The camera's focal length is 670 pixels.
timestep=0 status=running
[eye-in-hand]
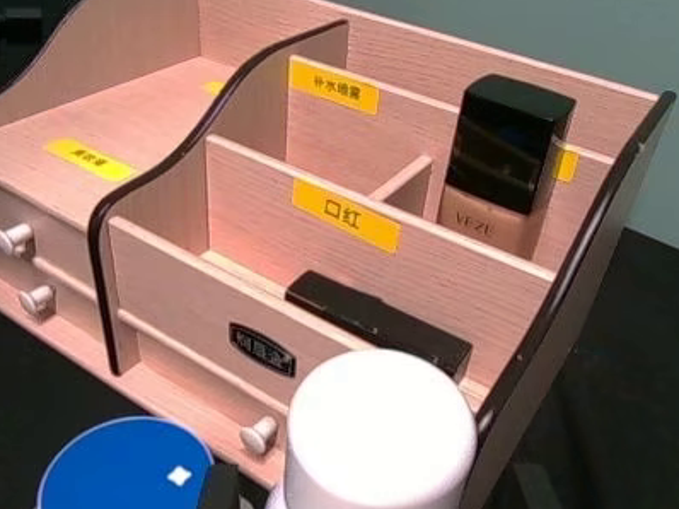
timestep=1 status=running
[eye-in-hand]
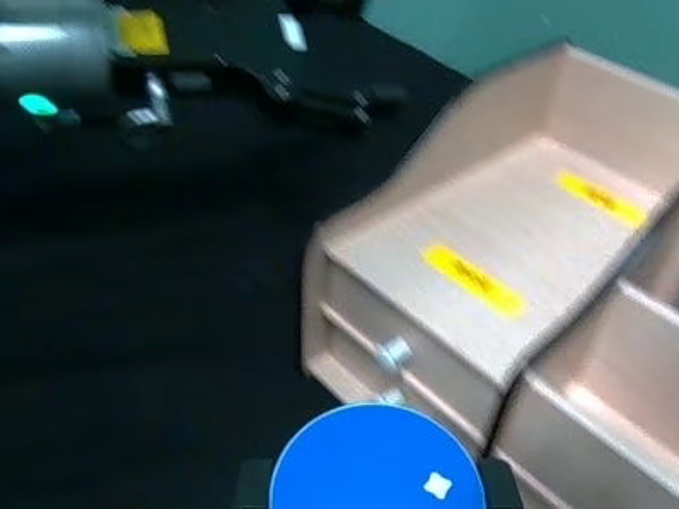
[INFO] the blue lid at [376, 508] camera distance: 145 mm
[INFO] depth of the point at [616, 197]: 354 mm
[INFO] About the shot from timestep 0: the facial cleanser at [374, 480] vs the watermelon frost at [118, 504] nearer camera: The facial cleanser
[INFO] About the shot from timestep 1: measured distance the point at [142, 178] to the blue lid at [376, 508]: 390 mm
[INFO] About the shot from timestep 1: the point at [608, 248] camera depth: 321 mm
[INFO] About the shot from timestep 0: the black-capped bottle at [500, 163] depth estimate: 253 mm
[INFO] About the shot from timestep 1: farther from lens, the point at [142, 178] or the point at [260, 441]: The point at [142, 178]
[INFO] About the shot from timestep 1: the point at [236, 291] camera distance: 403 mm
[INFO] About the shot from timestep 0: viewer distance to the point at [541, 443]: 301 mm
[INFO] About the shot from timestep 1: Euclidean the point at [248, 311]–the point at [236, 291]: 20 mm
